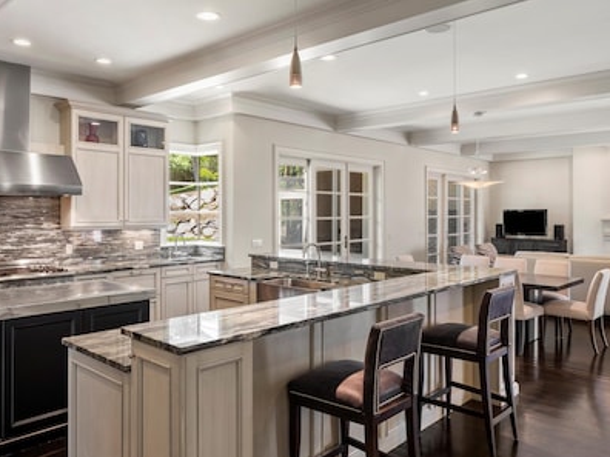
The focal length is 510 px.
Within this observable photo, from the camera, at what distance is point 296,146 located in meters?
7.12

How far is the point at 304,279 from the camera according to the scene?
14.8ft

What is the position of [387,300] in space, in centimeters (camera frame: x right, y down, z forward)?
(44, 39, 281)

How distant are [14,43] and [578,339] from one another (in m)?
6.65

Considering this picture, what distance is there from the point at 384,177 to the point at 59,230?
5.30 m

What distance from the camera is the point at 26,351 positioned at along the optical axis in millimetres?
3146

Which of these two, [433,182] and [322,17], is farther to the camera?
[433,182]

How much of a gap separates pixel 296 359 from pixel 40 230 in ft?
12.8

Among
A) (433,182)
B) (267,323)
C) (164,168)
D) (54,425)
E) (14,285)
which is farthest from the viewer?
(433,182)

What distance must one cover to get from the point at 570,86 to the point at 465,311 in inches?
130

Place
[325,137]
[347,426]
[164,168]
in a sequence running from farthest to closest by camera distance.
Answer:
[325,137], [164,168], [347,426]

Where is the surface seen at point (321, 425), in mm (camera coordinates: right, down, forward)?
(80, 1045, 2772)

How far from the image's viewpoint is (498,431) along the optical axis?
11.8 ft

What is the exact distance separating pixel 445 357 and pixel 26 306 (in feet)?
8.81

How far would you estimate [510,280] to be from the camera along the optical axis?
4299 millimetres

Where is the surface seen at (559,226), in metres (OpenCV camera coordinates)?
(5.29, -0.05, 10.99)

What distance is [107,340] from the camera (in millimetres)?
2417

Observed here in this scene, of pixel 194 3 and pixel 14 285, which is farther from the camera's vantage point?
pixel 14 285

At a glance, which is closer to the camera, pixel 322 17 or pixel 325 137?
pixel 322 17

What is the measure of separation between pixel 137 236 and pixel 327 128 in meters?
3.18

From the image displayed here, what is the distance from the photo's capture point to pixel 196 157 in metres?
6.86

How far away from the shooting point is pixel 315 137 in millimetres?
7427

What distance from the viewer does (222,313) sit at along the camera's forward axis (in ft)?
7.81
